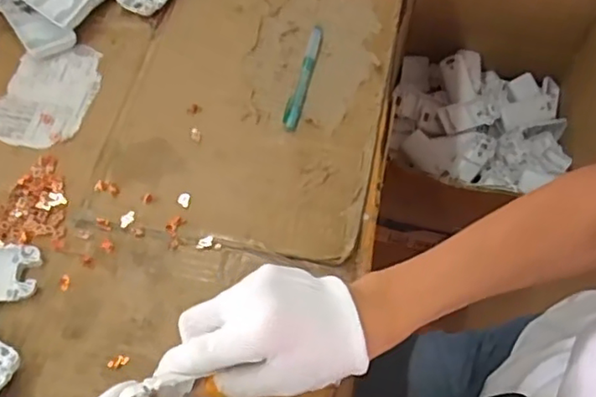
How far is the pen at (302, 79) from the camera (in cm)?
59.0
